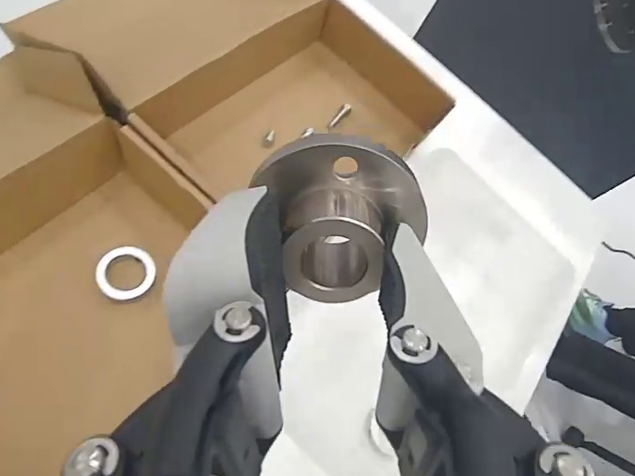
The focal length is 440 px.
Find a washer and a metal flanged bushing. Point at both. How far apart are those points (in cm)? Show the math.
Washer: at (138, 254), depth ≈ 40.1 cm
Metal flanged bushing: at (340, 191), depth ≈ 12.7 cm
Offset across the image ≈ 18.2 cm
Depth offset = 40.1 - 12.7 = 27.4 cm
Straight-line distance = sqrt(offset across the image^2 + depth offset^2) = sqrt(18.2^2 + 27.4^2) = 32.9 cm
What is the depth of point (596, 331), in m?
1.34
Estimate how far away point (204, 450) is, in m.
0.07
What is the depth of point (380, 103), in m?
0.59
